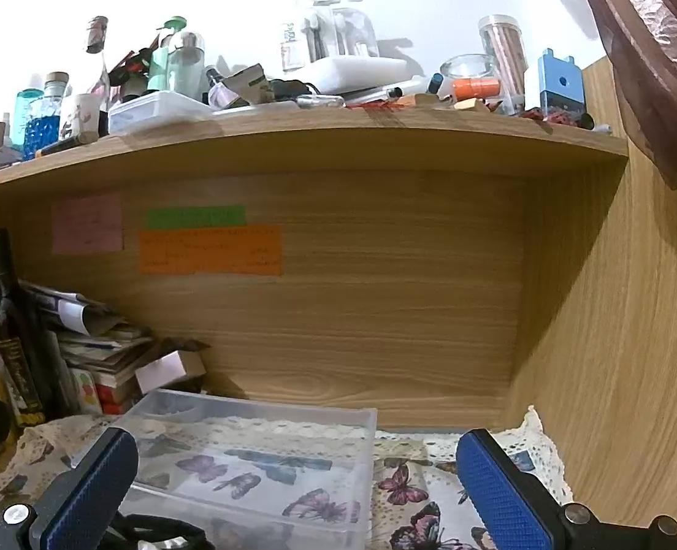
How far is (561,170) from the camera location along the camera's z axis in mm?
329

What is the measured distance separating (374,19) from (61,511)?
0.576 metres

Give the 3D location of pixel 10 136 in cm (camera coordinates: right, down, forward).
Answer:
(-41.6, -20.6, 33.2)

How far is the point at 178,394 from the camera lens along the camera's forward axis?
0.381m

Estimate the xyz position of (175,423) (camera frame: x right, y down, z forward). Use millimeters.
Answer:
(-196, 176, 398)

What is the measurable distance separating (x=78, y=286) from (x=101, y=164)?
0.313 m

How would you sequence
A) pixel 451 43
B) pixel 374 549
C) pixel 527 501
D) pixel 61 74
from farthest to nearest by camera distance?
pixel 451 43 → pixel 61 74 → pixel 374 549 → pixel 527 501

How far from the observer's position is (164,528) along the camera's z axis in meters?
0.186

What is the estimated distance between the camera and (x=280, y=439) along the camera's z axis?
413mm

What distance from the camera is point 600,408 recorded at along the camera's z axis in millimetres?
256

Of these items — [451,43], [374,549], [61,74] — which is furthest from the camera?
[451,43]

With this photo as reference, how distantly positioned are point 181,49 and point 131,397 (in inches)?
17.01

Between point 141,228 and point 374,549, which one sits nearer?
point 374,549

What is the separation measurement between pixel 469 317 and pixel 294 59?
0.387m

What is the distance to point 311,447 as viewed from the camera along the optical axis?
0.405m

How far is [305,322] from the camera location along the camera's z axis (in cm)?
48.5

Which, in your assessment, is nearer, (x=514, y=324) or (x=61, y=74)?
(x=61, y=74)

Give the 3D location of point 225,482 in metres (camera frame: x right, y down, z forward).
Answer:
(-0.114, 0.213, 0.334)

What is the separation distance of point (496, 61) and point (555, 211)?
0.185 metres

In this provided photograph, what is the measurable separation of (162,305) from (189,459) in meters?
0.224

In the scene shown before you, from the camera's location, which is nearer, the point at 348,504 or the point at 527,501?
the point at 527,501

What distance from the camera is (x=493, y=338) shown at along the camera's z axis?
0.473 meters

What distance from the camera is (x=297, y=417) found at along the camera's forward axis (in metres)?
0.369
